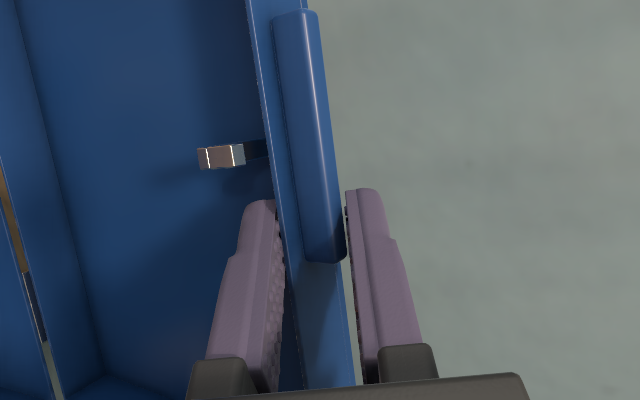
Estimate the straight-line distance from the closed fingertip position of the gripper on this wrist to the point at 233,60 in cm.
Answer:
6.1

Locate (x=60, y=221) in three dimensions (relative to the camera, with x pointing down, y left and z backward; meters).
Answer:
(0.012, 0.140, -0.225)

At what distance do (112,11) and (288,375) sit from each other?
16.4cm

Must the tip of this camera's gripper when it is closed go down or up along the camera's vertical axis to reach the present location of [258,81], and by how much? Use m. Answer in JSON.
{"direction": "up", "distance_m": 0.036}

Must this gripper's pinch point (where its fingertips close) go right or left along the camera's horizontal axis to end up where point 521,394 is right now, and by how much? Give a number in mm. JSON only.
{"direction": "right", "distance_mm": 32}

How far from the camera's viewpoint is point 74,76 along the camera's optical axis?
0.20m

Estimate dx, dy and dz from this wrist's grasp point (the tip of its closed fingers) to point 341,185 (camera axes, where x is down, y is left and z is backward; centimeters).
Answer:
(-1.5, -1.8, -18.1)

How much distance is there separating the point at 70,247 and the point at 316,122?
0.612 ft

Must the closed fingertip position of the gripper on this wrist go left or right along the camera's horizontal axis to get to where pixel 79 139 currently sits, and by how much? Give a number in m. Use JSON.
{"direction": "left", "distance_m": 0.117}

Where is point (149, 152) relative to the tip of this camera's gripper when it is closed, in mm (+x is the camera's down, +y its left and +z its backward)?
(-25, 72, -49)

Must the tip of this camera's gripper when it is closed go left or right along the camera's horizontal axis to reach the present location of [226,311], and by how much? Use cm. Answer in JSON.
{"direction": "left", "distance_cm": 1.9}

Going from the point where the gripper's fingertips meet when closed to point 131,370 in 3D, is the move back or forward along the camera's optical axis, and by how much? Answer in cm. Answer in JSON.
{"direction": "forward", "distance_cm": 9.9}

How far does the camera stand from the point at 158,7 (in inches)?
6.17

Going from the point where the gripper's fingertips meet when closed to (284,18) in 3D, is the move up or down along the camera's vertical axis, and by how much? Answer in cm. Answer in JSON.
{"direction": "up", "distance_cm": 5.2}

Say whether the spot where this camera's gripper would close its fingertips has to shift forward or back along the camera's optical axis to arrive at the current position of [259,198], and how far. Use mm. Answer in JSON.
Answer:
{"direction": "forward", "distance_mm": 21}

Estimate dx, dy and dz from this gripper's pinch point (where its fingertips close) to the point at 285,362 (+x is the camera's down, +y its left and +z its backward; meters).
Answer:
(0.059, 0.012, -0.033)

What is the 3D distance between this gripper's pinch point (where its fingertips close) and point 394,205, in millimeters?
179

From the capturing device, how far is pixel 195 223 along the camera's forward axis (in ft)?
0.57

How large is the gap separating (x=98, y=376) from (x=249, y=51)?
0.21m

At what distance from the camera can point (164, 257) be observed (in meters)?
0.19
